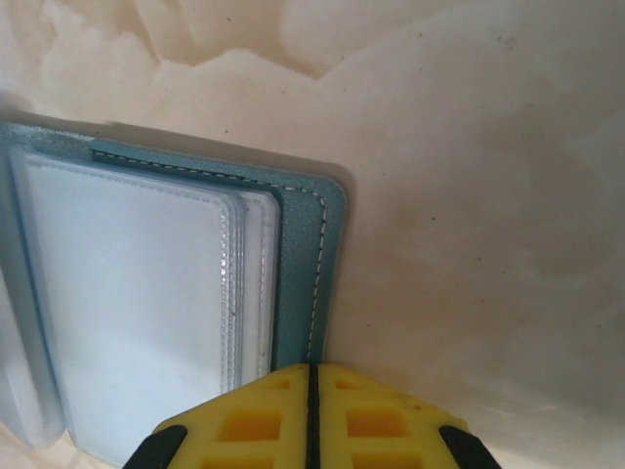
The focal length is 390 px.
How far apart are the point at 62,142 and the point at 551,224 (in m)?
0.107

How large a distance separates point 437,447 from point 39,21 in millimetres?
115

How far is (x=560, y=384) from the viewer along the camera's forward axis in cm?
7.6

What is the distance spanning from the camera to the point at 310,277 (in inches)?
3.22

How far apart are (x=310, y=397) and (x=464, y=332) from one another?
0.111ft

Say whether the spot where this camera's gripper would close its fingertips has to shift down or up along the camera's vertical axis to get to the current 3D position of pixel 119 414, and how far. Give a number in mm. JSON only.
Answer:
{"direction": "down", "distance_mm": 18}

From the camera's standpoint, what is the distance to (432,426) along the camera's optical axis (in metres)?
0.063

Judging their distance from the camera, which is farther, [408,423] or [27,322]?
[27,322]

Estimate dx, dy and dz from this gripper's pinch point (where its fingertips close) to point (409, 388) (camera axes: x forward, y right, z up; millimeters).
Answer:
(-6, 22, 1)

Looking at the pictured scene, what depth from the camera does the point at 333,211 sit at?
0.077 meters

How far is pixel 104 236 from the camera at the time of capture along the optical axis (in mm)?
90

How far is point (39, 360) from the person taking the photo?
115 millimetres

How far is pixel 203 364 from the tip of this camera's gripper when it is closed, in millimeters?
28

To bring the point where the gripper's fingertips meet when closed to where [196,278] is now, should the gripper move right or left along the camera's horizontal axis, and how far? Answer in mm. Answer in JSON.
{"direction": "left", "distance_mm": 26}

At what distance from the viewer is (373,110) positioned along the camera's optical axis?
0.225ft

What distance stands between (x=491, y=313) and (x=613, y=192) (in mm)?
29

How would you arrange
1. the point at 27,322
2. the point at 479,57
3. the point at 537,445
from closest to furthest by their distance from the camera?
the point at 479,57 → the point at 537,445 → the point at 27,322

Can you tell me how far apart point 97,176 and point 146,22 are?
34 millimetres

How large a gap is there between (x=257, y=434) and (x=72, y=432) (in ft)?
0.315

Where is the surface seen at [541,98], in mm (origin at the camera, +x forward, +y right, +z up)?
(60, 36, 22)

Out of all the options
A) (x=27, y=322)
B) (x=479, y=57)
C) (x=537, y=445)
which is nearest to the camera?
(x=479, y=57)

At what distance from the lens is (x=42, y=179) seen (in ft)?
0.298

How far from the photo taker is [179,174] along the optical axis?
0.084 m

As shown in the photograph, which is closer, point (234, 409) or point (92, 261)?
point (234, 409)

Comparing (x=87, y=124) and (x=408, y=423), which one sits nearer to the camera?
(x=408, y=423)

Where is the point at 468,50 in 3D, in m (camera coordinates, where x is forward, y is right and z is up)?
(0.061, 0.025, 0.030)

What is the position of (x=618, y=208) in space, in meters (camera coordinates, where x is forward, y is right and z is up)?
(0.062, 0.050, 0.005)
